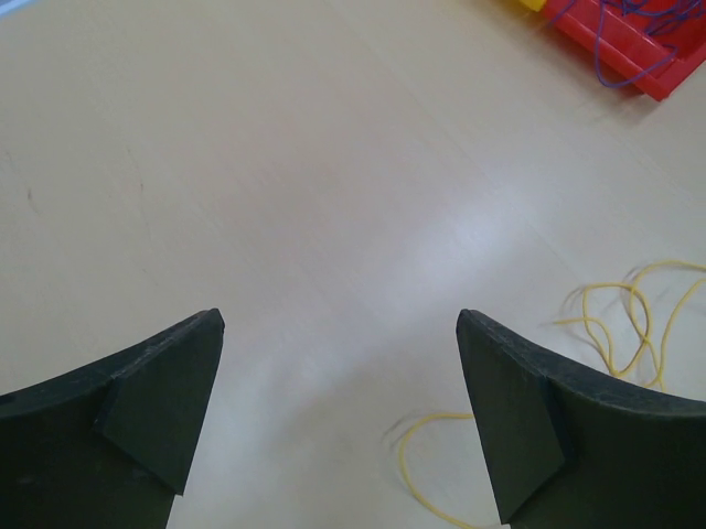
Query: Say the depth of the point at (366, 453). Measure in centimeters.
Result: 27.3 centimeters
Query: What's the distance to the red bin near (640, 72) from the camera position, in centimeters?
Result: 32.3 centimeters
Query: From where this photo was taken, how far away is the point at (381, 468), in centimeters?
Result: 27.1 centimeters
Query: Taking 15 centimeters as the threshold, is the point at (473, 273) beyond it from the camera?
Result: yes
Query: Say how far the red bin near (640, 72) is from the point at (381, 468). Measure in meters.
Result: 0.344 meters
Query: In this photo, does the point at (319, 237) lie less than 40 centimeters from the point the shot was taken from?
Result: yes
